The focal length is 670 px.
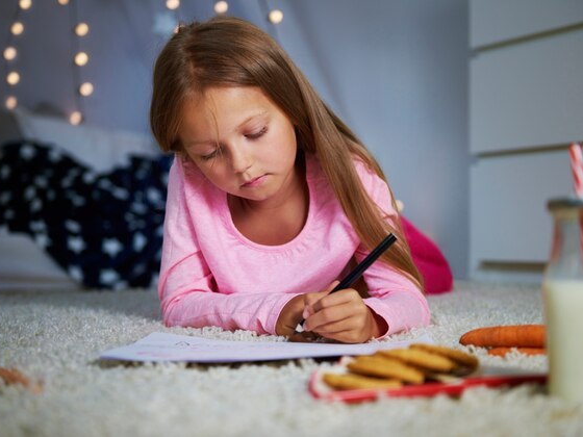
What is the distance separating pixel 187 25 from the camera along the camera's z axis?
106 cm

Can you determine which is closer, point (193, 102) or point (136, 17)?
point (193, 102)

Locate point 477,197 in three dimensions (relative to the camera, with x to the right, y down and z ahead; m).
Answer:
(0.55, -0.06, 1.98)

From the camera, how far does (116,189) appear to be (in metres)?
2.39

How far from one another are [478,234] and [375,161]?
1.03 metres

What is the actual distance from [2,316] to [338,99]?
153 cm

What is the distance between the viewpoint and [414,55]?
2.27 metres

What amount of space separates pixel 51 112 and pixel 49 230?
1.32 m

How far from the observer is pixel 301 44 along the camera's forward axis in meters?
2.36

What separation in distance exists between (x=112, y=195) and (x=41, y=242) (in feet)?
1.37

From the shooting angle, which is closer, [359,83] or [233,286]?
[233,286]

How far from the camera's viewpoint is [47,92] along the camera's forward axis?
3142mm

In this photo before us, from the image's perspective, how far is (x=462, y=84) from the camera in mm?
2151

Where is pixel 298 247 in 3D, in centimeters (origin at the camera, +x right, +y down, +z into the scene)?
(1, 5, 107)

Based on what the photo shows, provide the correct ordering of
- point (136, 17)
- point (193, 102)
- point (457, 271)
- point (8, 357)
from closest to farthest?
1. point (8, 357)
2. point (193, 102)
3. point (457, 271)
4. point (136, 17)

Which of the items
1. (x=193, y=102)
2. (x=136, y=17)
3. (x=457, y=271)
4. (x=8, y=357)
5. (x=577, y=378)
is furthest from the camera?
(x=136, y=17)

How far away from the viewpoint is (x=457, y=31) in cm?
215

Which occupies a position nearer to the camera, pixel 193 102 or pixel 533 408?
pixel 533 408

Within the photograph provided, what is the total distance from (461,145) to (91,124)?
1.85m

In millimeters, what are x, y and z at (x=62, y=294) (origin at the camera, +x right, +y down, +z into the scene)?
(-597, 200, 1740)

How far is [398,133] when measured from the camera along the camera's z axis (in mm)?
2339

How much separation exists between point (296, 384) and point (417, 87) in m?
1.84

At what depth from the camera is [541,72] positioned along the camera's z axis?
1.80 m
